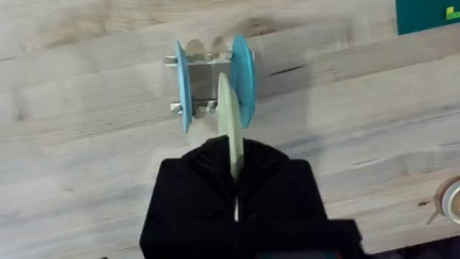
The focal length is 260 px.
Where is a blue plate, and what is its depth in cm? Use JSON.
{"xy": [182, 63], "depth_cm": 28.1}
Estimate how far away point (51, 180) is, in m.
0.42
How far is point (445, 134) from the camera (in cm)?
42.5
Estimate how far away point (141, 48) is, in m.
0.38
